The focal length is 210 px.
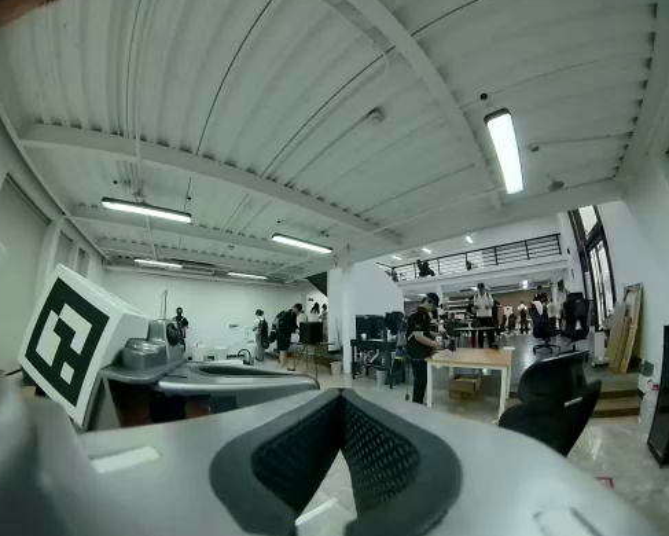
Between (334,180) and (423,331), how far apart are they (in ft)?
7.36

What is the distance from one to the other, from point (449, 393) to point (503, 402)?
1.14m

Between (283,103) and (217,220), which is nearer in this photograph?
(283,103)

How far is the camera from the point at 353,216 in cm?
334.2

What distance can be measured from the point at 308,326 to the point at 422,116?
432.7 centimetres

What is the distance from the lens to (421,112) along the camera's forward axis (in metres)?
1.48

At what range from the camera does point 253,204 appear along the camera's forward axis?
2992mm

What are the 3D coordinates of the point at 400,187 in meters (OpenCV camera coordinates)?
(0.854, -1.074, 2.603)

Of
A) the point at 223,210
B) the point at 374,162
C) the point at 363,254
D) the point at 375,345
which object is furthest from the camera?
the point at 363,254

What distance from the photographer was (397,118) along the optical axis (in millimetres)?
1585

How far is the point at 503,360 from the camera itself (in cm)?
184.7

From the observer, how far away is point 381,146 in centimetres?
192.9

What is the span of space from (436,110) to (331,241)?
329.7 centimetres

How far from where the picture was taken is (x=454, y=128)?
62.38 inches

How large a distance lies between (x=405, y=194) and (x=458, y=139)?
1.08 m

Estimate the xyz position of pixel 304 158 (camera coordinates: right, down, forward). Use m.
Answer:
(-0.329, -1.169, 2.118)

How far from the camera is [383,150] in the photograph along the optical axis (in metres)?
1.98

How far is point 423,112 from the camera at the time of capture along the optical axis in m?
1.48

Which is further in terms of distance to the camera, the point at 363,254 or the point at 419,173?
the point at 363,254

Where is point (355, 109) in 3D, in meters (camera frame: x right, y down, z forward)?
(0.152, -1.323, 1.524)

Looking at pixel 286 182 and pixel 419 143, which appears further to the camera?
pixel 286 182

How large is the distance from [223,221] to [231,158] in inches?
67.27

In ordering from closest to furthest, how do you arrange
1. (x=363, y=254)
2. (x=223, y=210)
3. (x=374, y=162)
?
1. (x=374, y=162)
2. (x=223, y=210)
3. (x=363, y=254)
